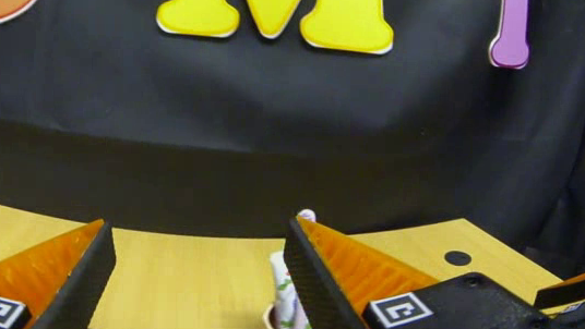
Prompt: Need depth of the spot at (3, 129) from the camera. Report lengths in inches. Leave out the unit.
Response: 15.5

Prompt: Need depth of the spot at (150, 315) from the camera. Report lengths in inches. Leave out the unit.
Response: 14.2

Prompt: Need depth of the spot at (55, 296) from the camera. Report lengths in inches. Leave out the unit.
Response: 3.2

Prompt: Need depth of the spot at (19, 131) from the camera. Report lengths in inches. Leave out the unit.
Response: 15.9

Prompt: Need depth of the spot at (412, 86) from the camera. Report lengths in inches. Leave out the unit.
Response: 21.3

